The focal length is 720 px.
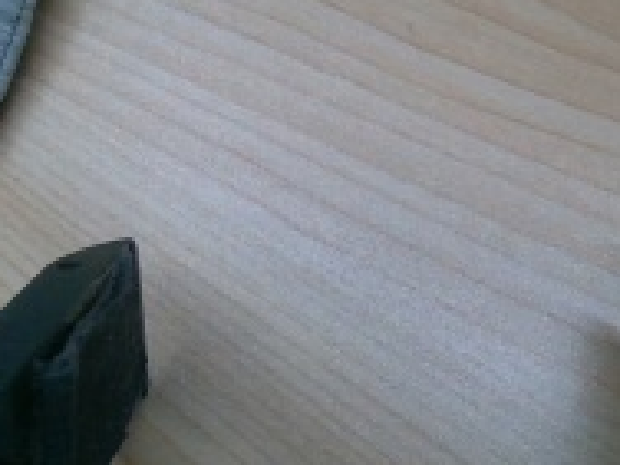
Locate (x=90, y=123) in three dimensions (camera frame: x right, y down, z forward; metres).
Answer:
(-0.039, -0.019, 0.128)

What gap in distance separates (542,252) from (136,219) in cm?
6.5

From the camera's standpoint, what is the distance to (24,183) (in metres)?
0.122

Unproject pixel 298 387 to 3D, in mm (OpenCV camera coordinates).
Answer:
(-2, 22, 103)

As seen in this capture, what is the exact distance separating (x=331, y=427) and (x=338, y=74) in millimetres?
65

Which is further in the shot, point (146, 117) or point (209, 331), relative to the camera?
point (146, 117)

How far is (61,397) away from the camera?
2.56 inches

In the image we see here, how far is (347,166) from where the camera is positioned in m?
0.121

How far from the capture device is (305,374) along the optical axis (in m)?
0.104

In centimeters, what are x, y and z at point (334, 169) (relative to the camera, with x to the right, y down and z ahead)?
(0.4, -1.1, 12.1)

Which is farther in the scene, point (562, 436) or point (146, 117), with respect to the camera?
point (146, 117)

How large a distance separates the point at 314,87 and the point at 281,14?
20mm

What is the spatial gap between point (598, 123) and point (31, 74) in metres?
0.103

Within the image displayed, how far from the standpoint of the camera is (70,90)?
13.2 centimetres

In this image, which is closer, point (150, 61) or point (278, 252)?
point (278, 252)

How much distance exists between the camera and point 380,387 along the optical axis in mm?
102

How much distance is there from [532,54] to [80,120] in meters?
0.083

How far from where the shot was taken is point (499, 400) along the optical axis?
0.100 meters

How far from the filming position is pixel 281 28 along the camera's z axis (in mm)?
138

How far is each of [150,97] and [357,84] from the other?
3.8 cm

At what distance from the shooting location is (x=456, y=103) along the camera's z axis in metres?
0.127
